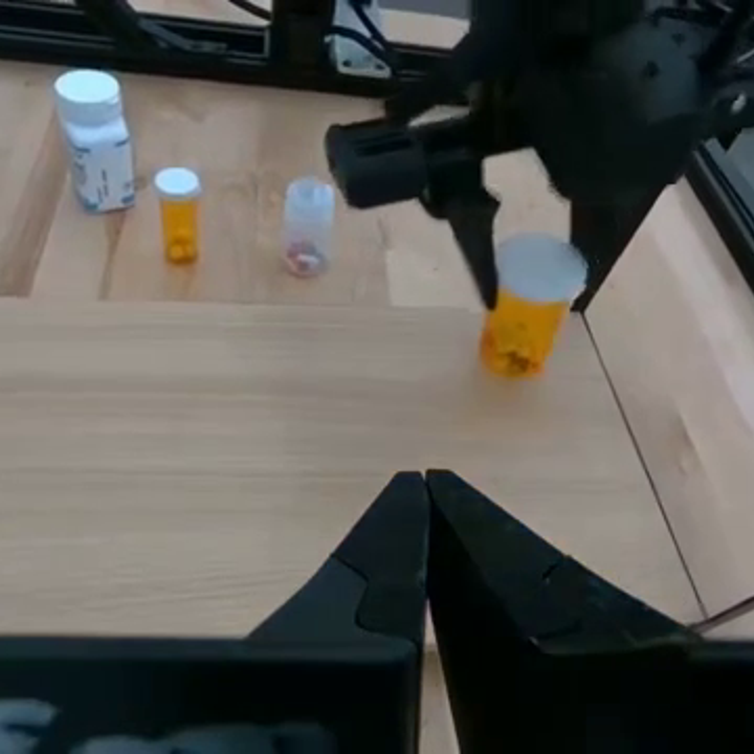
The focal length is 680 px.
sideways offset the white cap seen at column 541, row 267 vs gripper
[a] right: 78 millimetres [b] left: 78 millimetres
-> [a]
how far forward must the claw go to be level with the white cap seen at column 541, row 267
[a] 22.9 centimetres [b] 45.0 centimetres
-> [a]
